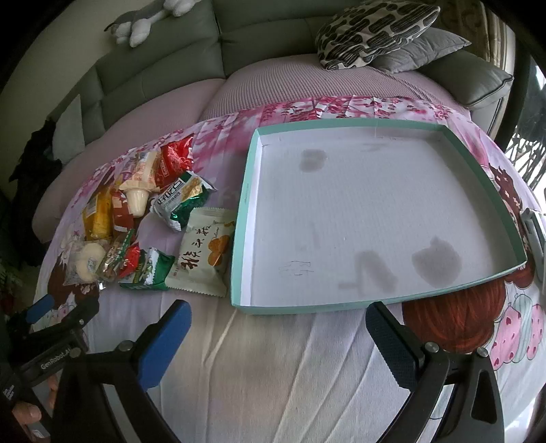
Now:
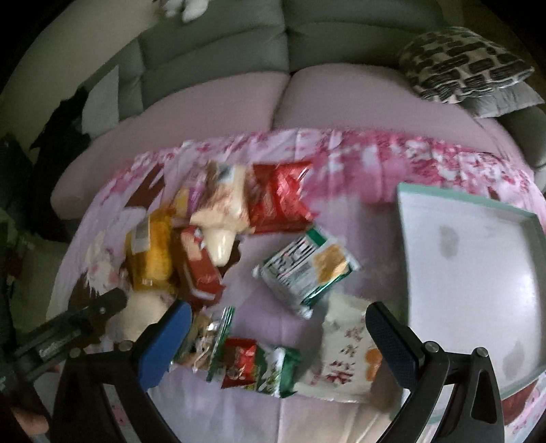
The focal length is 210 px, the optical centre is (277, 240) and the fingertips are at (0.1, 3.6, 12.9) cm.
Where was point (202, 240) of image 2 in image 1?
[125, 199]
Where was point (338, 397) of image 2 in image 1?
[197, 288]
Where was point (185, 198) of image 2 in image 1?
[121, 179]
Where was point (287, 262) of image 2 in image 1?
[166, 196]
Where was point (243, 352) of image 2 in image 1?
[130, 250]
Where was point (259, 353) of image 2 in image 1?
[142, 254]
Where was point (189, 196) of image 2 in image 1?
[123, 178]
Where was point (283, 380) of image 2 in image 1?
[158, 274]
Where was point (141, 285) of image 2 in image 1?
[90, 237]
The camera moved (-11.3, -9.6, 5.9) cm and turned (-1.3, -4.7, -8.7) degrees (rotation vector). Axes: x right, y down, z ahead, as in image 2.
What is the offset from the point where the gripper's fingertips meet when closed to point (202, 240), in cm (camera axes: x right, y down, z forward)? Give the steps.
In image 1: (125, 199)
Lens distortion: too large to triangulate
Estimated depth ≈ 19.8 cm
Right of the camera ≈ -7.4 cm
Down from the camera ≈ 0.0 cm
From the fingertips = (right, down, depth) − fingertips = (-7.4, 0.0, 19.8) − (0.1, 3.6, 12.9) = (-7.5, -3.6, 6.9) cm
Between the fingers? no
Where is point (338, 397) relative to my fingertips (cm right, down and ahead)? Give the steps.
In image 1: (197, 288)
Lens distortion: too large to triangulate
Estimated depth ≈ 12.6 cm
Right of the camera ≈ 4.9 cm
Down from the camera ≈ 12.4 cm
From the fingertips = (right, down, depth) − fingertips = (4.9, 12.4, 12.6) − (0.1, 3.6, 12.9) = (4.8, 8.8, -0.3) cm
Between the fingers? no
